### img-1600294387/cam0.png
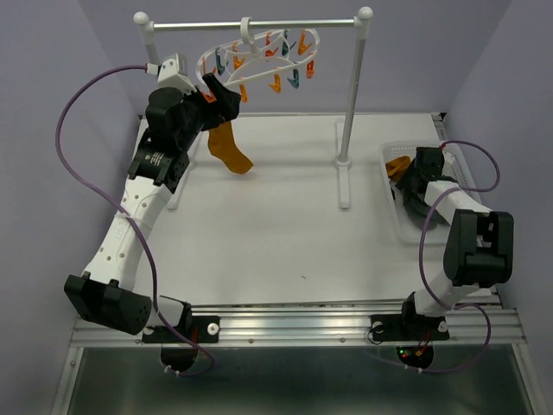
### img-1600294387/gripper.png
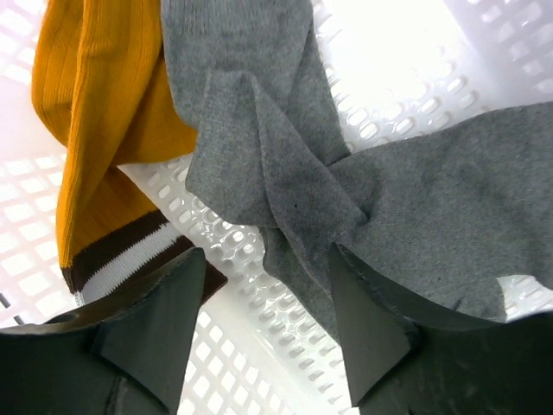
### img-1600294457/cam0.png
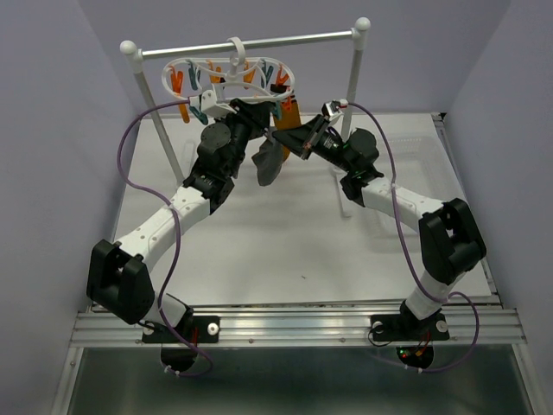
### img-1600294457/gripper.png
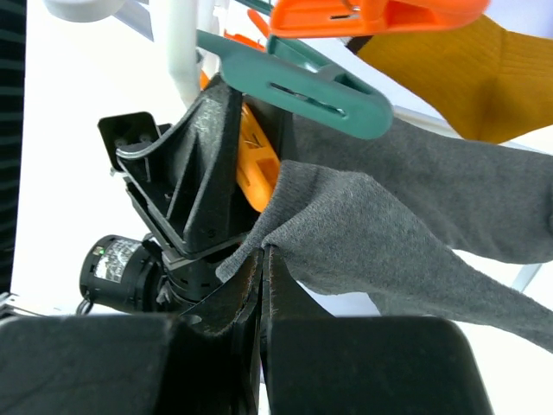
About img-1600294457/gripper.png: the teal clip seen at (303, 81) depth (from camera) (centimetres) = 11
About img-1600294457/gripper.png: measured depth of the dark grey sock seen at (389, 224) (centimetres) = 15
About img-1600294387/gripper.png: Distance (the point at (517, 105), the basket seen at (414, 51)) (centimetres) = 6
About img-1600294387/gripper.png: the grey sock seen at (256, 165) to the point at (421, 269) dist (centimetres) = 10
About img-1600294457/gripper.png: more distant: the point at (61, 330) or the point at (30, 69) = point at (30, 69)
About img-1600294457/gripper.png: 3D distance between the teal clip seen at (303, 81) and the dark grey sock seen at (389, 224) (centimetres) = 8
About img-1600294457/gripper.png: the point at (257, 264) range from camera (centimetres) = 12
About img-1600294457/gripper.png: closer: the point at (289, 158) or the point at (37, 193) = point at (289, 158)
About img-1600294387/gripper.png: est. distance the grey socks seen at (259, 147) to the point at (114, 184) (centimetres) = 8
